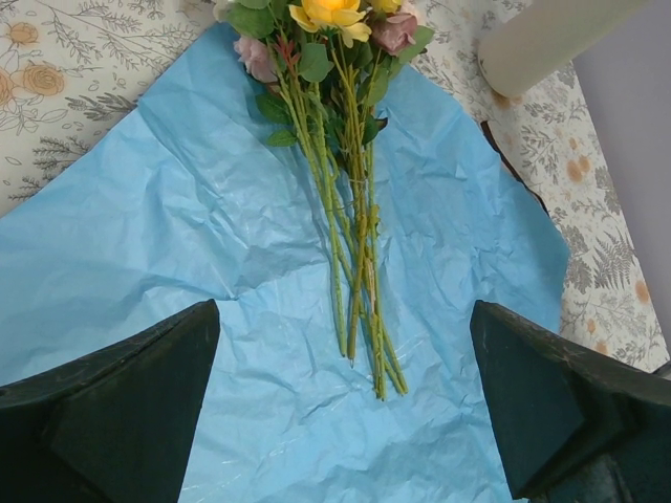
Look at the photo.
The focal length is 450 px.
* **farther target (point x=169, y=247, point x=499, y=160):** point x=499, y=160
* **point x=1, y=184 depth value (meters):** 0.331
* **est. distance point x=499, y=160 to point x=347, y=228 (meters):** 0.269
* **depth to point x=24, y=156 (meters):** 0.343
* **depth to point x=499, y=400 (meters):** 0.120
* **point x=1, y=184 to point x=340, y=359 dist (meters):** 0.304
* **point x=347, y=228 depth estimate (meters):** 0.445
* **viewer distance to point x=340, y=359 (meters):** 0.428
